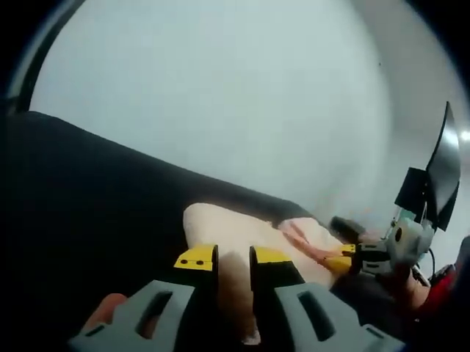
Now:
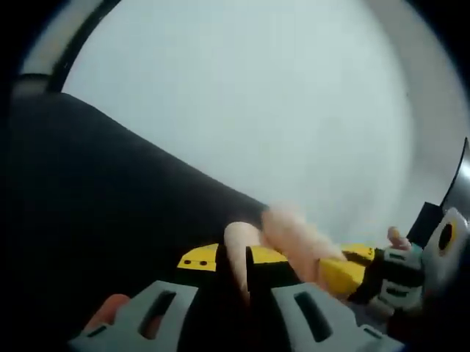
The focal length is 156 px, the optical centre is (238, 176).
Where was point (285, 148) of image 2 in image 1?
[249, 125]
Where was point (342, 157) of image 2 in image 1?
[314, 128]
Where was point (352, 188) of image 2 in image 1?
[330, 158]
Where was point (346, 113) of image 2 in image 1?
[312, 83]
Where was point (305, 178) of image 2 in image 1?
[276, 153]
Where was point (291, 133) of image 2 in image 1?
[254, 108]
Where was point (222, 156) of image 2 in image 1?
[184, 142]
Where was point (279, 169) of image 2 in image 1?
[246, 147]
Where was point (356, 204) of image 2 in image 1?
[337, 174]
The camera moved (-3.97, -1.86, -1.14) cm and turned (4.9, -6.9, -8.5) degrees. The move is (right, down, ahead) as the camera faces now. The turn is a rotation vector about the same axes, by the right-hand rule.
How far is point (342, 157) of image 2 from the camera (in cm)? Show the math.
In image 1: (314, 128)
Lens distortion: too large to triangulate
Depth ~ 56.0 cm
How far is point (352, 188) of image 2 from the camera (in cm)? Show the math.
In image 1: (330, 158)
Lens distortion: too large to triangulate
Depth ~ 67.0 cm
